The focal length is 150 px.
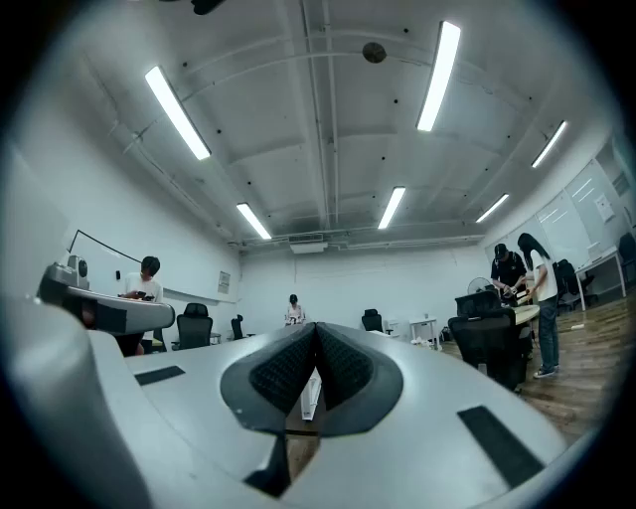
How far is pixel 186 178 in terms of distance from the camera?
216.0cm

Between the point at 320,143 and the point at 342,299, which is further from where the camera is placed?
the point at 342,299

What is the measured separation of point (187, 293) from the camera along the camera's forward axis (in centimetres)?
260.2

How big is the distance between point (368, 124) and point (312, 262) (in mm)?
3708

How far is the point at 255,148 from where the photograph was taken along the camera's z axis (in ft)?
6.777

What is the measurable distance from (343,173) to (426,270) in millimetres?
3738

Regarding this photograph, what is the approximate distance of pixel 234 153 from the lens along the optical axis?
80.79 inches

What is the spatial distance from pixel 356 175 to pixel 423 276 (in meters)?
3.508

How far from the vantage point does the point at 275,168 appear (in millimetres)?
2529

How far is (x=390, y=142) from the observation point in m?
2.211

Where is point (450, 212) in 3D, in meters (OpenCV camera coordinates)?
(4.537, -1.401, 4.082)

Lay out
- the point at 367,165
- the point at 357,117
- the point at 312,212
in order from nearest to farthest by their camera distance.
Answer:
the point at 357,117 → the point at 367,165 → the point at 312,212

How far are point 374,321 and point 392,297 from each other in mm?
968

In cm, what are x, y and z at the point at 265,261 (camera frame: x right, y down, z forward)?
(-172.2, 29.2, 477.2)

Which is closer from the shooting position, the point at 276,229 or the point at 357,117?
the point at 357,117

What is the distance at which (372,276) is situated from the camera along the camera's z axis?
421.0 cm

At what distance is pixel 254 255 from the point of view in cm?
489.0

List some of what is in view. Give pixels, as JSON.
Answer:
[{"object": "white door", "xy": [310, 393]}]
